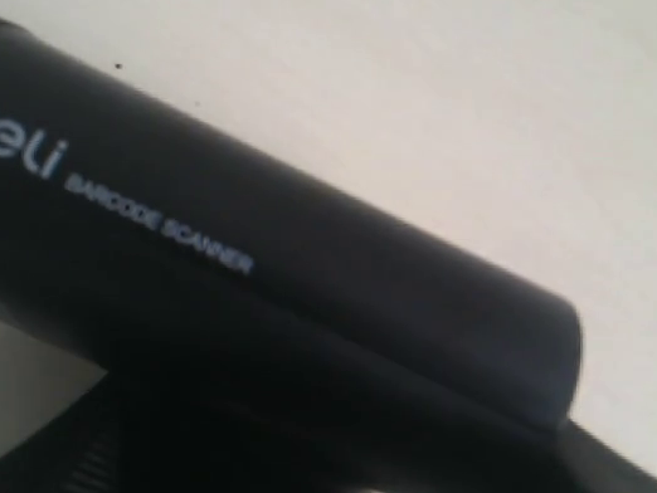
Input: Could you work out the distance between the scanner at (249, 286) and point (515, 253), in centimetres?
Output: 10.0 centimetres
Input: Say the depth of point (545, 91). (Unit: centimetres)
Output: 17.7 centimetres
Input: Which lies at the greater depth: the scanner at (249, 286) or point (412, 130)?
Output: Point (412, 130)
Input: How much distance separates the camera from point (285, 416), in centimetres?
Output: 8.9 centimetres
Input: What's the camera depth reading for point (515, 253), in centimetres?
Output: 16.5 centimetres
